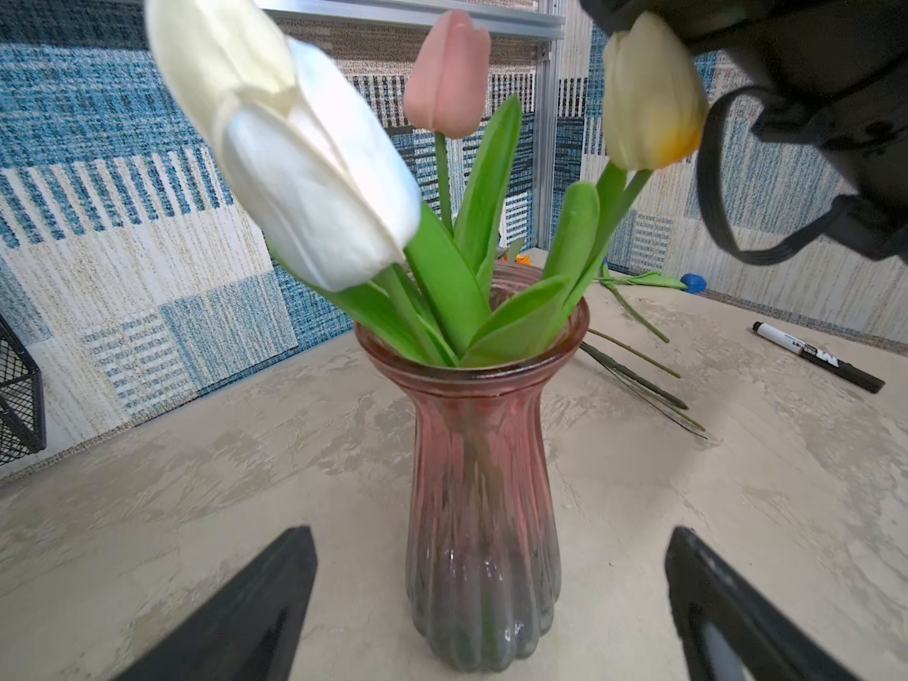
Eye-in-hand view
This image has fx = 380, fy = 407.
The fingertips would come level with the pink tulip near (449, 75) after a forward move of 11.9 centimetres.
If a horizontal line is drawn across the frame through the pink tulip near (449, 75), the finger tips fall below it.
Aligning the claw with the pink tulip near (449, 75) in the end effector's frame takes 1.6 centimetres left and 10.5 centimetres up.
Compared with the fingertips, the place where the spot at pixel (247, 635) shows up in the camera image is lower.
